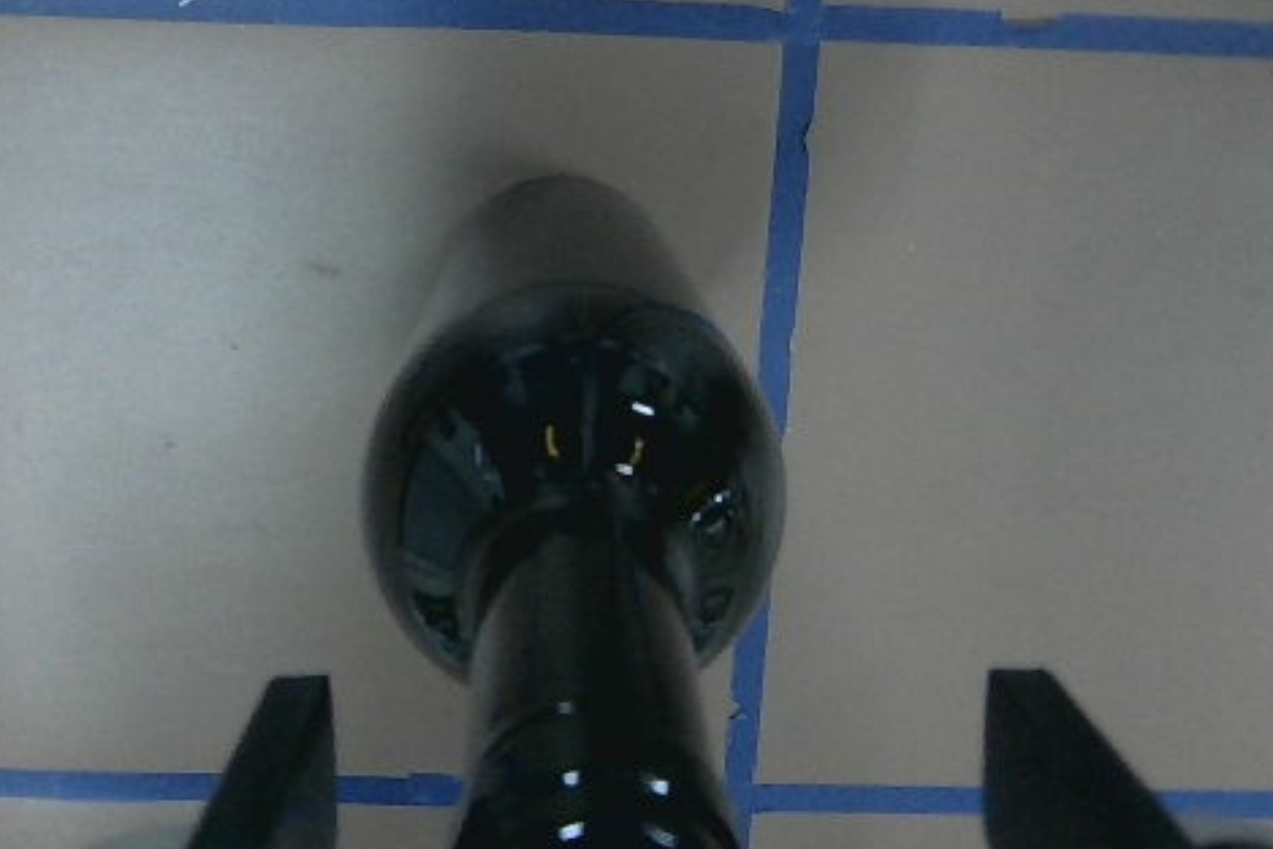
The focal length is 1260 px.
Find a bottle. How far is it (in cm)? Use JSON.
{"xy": [576, 473], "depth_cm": 17.9}
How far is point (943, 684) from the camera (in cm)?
38.8
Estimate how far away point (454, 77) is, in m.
0.34
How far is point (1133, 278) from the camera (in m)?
0.36
